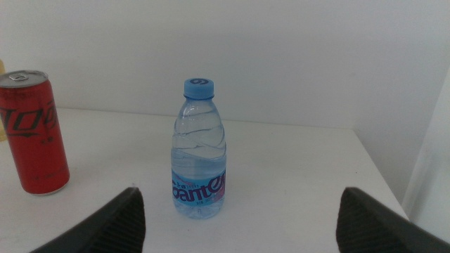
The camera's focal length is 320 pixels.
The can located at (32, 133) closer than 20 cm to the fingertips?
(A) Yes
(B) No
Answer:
(B)
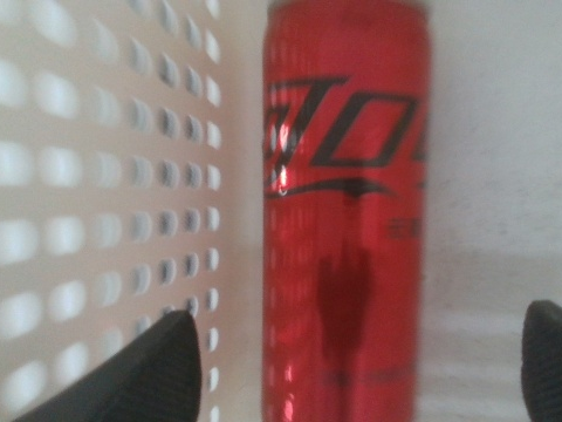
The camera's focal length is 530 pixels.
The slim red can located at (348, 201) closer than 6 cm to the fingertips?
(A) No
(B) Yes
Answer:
(B)
